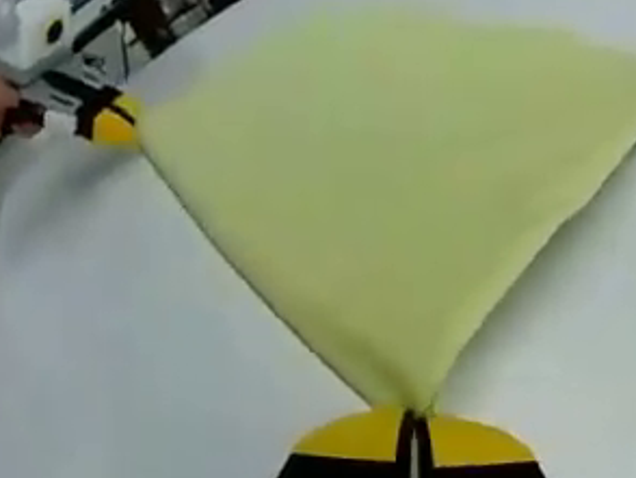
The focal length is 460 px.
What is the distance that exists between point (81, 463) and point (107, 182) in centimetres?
26.6

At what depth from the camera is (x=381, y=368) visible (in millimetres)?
140

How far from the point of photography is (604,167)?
143 mm

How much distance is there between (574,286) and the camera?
0.130 m

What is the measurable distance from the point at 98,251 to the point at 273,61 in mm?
204

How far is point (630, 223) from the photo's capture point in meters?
0.133

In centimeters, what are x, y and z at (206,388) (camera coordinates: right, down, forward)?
(-4.6, 5.9, 17.3)

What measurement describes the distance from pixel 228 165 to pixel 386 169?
11.4 cm

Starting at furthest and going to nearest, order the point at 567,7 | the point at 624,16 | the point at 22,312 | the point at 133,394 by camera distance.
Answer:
the point at 22,312, the point at 567,7, the point at 624,16, the point at 133,394

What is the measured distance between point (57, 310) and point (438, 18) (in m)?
0.335

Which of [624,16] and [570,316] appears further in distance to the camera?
[624,16]

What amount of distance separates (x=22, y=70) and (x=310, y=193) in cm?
31.1

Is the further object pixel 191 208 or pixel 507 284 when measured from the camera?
pixel 191 208

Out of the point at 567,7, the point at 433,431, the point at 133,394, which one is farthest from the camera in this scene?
the point at 567,7

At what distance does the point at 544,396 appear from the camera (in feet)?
0.371

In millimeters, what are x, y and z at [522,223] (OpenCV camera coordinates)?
(69, -5, 144)

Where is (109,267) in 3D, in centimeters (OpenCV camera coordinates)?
(-13.6, 2.0, 27.5)

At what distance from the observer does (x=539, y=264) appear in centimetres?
14.2

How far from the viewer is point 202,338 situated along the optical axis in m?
0.193

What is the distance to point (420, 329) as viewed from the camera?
14.0cm

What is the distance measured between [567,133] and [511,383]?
0.105m

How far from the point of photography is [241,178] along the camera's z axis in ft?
0.840

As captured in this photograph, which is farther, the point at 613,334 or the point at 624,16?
the point at 624,16
